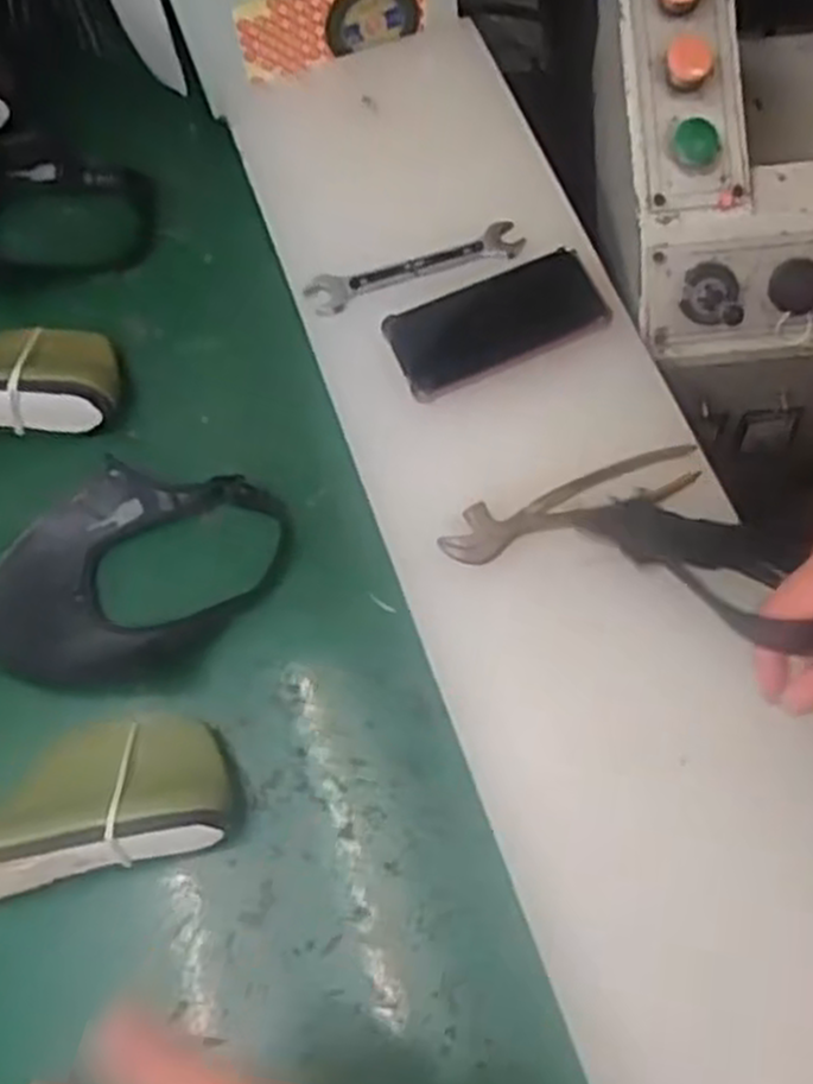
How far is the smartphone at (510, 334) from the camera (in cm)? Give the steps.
Edge pixels: (396, 362), (592, 278)
Physical size across the line of sight ≈ 16.2 cm
Size in the image = √((592 - 396)² + (362 - 278)²) = 213 px
Focal length ≈ 940 px
Depth = focal length · physical size / size in the image = 940 · 16.2 / 213 = 71.5 cm
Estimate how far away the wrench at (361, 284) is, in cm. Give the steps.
Edge pixels: (306, 300), (520, 235)
Physical size across the line of sight ≈ 17.8 cm
Size in the image = √((520 - 306)² + (300 - 235)²) = 224 px
Depth = focal length · physical size / size in the image = 940 · 17.8 / 224 = 74.7 cm
